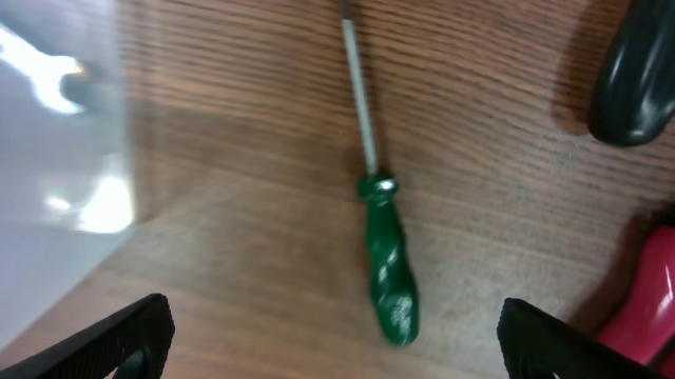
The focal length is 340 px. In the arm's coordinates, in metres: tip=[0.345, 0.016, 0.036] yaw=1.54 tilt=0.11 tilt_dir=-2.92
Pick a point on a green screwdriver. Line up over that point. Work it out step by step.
Green screwdriver: pixel (385, 267)
Going straight down, the gripper lands at: (338, 235)
Offset right in the image ≈ 0.018 m
Offset up in the image ≈ -0.005 m
Image right, in the arm's axes = (cos(yaw), sin(yaw)) = (cos(1.54), sin(1.54)) = (0.031, 1.000)
Image up, in the arm's axes = (-sin(yaw), cos(yaw)) = (-1.000, 0.031)
Move = offset right · image right + offset up · image up = 0.018 · (0.031, 1.000) + (-0.005) · (-1.000, 0.031) = (0.006, 0.018) m
Goal = tip + move = (0.345, 0.016) + (0.006, 0.018) = (0.351, 0.034) m
Length of the move = √(0.006² + 0.018²) = 0.019 m
Lined up before the move (within 0.02 m)? 0.019 < 0.02, so yes
